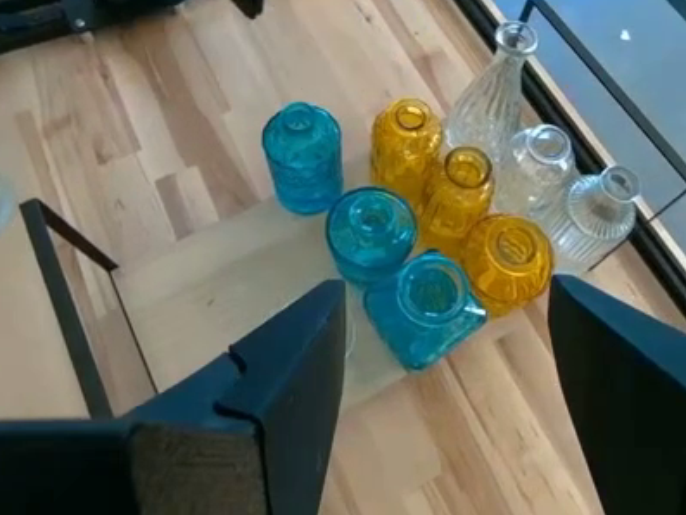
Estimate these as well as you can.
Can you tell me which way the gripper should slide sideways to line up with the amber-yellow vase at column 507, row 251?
right
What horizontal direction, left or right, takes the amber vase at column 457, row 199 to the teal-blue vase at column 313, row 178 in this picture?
left
